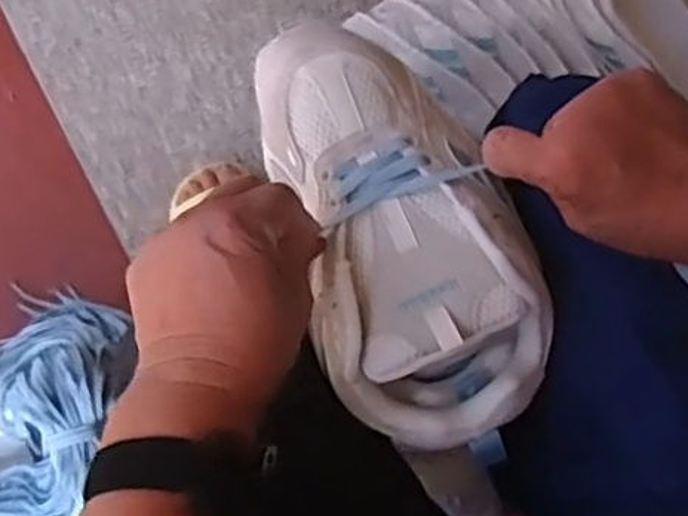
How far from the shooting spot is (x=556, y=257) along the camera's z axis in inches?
16.71

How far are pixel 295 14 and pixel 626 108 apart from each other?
0.74 m

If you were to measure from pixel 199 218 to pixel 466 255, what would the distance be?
0.403 feet

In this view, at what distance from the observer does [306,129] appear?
0.45 meters

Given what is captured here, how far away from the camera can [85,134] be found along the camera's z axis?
99.3 centimetres

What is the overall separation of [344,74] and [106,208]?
57.6 cm

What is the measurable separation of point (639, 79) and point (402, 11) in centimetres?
53.8

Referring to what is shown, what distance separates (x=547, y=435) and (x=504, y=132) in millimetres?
158

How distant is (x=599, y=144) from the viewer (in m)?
0.36

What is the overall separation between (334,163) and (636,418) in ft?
0.64

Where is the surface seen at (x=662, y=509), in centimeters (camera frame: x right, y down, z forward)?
(15.3, 12.1, 40.8)

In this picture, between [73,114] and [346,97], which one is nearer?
[346,97]

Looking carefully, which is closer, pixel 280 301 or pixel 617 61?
pixel 280 301

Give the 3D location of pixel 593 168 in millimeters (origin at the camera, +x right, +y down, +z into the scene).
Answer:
(106, -38, 360)

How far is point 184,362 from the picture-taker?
0.35 meters

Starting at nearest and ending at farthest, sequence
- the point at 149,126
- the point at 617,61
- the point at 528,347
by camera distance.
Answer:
the point at 528,347 < the point at 617,61 < the point at 149,126

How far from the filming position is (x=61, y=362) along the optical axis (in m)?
0.71

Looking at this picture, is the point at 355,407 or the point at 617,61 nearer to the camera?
the point at 355,407

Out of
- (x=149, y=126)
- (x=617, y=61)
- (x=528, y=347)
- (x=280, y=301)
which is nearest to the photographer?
(x=280, y=301)

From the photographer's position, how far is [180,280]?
36.8 centimetres

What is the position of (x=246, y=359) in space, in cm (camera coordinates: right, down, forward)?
(-3.9, 4.2, 35.8)

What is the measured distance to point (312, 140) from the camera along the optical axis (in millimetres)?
451

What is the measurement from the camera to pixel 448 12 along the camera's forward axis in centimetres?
87.5
